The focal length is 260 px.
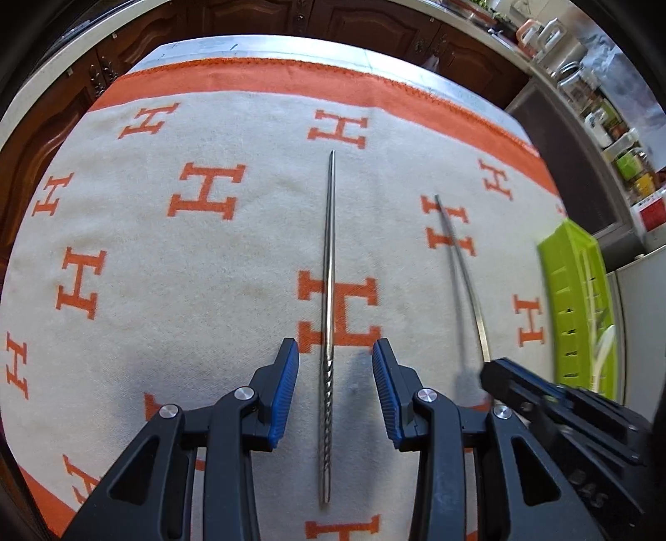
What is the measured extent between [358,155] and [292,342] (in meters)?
0.145

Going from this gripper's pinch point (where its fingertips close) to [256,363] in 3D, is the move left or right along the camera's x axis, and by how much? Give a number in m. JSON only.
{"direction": "left", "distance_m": 0.038}

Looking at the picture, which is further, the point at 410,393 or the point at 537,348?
the point at 537,348

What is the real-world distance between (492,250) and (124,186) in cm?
29.3

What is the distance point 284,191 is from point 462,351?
0.156 meters

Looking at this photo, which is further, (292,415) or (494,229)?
(494,229)

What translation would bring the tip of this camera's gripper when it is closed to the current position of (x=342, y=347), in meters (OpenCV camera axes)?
(0.006, 0.000, 0.004)

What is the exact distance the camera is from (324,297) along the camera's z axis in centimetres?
14.0

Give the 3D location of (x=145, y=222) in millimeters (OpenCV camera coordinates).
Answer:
(-118, -38, 128)

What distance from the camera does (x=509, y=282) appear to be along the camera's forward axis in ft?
0.588

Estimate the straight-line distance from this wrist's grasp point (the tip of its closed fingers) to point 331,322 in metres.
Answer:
0.015

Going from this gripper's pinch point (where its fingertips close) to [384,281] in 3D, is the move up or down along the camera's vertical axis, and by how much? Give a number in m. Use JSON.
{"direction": "up", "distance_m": 0.035}

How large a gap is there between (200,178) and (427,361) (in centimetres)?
18.7

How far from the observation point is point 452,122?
23.3cm

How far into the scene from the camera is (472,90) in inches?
24.08

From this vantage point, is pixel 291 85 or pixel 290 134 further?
pixel 291 85

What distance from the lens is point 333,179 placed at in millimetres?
164

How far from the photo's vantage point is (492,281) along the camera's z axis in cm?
17.4

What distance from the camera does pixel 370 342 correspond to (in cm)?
13.9

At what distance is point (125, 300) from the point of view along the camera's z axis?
11.3 centimetres

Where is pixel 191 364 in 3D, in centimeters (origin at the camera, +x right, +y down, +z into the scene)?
(-7.3, 4.3, 11.4)

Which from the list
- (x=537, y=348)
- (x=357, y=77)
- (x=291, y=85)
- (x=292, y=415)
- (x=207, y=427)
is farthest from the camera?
(x=357, y=77)

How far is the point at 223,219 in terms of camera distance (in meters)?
0.140

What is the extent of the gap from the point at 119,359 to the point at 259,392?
97 millimetres

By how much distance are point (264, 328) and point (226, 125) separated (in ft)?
0.523

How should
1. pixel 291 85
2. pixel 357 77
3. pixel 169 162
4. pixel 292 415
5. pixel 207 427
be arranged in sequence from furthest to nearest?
pixel 357 77, pixel 291 85, pixel 169 162, pixel 292 415, pixel 207 427

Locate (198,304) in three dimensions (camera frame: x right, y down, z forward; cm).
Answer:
(-7.1, 1.1, 12.4)
